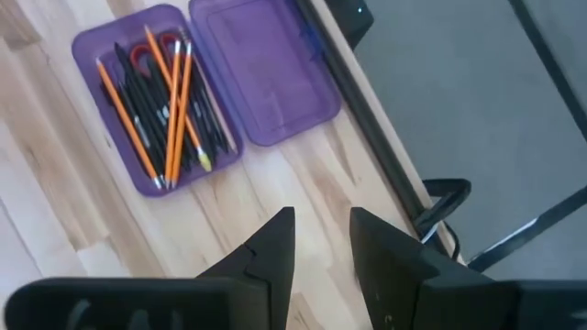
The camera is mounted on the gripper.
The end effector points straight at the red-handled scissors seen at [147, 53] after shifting 204 millimetres to the left and 59 millimetres up.
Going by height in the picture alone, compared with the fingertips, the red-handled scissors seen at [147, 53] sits higher.
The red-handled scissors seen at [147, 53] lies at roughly 384 millimetres from the camera.
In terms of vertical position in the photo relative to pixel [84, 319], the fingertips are further up.
